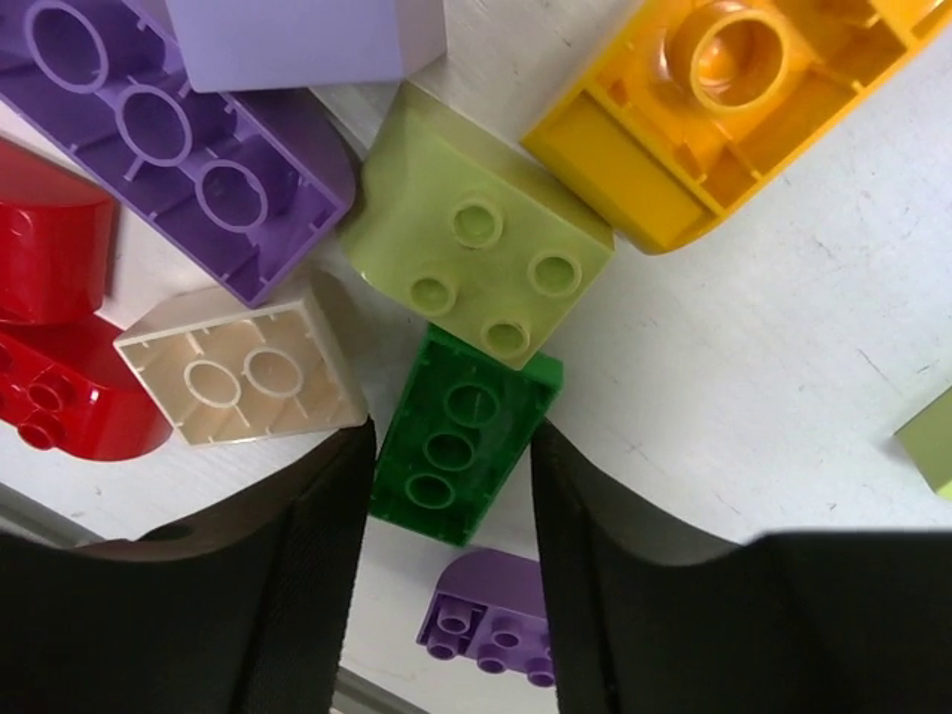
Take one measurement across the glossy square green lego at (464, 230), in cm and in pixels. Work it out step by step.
Physical size ≈ 4.5 cm
Endpoints: (365, 168), (576, 302)
Apparent size = √((576 - 365)² + (302 - 168)²) = 250 px
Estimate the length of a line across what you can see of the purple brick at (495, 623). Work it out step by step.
Physical size ≈ 3.6 cm
Endpoints: (483, 670), (513, 556)
Apparent size = √((513 - 483)² + (670 - 556)²) = 118 px
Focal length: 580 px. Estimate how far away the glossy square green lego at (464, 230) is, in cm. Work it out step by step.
Distance from the camera = focal length × physical size / apparent size = 580 × 4.5 / 250 = 10.4 cm
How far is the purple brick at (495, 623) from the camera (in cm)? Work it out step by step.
Distance from the camera = focal length × physical size / apparent size = 580 × 3.6 / 118 = 17.7 cm
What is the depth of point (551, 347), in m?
0.134
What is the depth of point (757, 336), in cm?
12.5
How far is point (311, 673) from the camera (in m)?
0.096
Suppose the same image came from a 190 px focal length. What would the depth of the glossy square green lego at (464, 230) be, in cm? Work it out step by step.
Distance from the camera = focal length × physical size / apparent size = 190 × 4.5 / 250 = 3.4 cm
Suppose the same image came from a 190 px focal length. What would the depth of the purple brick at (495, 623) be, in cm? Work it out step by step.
Distance from the camera = focal length × physical size / apparent size = 190 × 3.6 / 118 = 5.8 cm
